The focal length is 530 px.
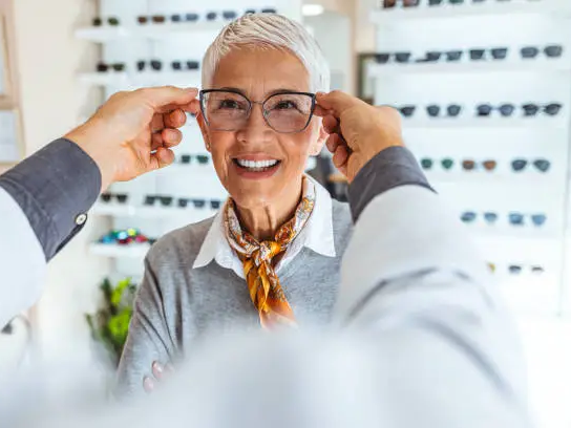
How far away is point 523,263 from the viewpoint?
3.24 metres

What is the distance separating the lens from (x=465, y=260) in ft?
1.16

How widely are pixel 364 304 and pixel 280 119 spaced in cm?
86

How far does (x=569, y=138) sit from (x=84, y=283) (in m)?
3.26

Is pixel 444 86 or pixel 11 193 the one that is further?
pixel 444 86

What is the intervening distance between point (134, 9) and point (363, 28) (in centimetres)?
485

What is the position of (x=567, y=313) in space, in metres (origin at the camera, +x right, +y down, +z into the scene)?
(1.67, 0.59, 3.15)

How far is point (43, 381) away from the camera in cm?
27

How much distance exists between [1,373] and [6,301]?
130 millimetres

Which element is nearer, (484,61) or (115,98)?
(115,98)

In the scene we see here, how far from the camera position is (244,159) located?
47.0 inches

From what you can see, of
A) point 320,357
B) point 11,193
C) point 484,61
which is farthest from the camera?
point 484,61

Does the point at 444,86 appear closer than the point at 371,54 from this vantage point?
Yes

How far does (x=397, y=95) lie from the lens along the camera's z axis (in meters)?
3.39

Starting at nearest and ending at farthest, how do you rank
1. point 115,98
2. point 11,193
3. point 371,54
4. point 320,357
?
point 320,357 < point 11,193 < point 115,98 < point 371,54

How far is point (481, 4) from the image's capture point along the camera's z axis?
114 inches

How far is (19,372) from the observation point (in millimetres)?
275

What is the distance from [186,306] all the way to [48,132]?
274 centimetres

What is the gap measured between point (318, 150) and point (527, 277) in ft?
7.84

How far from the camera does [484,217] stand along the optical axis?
317cm

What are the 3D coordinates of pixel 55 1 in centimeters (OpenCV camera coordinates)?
(-149, -137, 340)

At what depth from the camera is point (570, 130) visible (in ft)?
10.0

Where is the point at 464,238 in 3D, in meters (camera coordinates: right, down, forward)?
(0.13, 0.02, 0.38)
